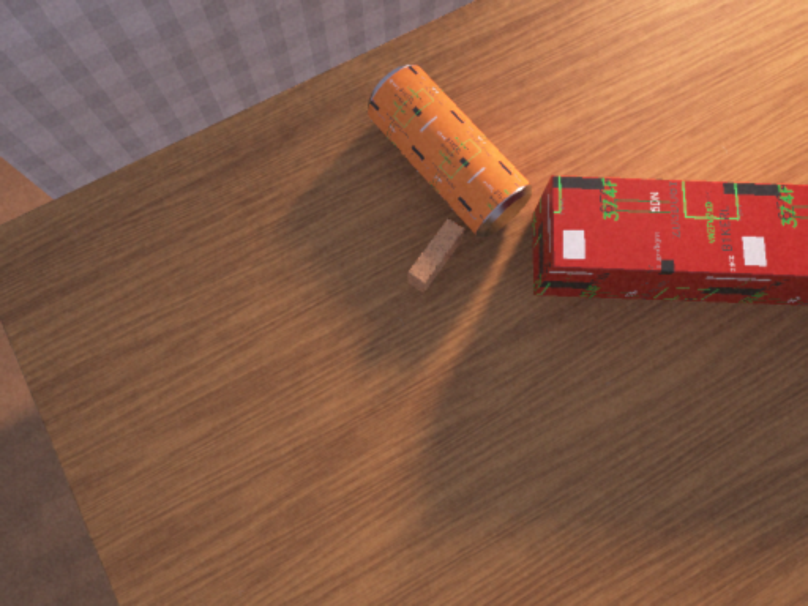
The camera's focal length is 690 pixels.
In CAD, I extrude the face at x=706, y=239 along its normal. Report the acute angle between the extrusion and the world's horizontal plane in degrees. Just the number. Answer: 90
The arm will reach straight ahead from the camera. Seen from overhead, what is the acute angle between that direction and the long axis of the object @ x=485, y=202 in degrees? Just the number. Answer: 41
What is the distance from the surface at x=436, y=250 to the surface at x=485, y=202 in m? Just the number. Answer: 0.05
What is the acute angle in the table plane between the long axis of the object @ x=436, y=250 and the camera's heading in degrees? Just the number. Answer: 34
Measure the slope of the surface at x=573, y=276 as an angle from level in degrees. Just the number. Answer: 90
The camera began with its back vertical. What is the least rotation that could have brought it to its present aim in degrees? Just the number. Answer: 75
